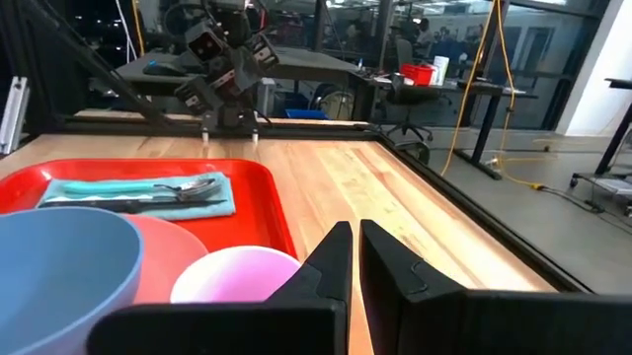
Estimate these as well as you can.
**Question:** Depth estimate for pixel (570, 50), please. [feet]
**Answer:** Pixel (570, 50) sits about 14.1 ft away.

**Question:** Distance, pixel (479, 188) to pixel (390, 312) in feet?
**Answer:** roughly 10.0 ft

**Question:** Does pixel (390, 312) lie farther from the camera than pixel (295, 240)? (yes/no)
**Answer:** No.

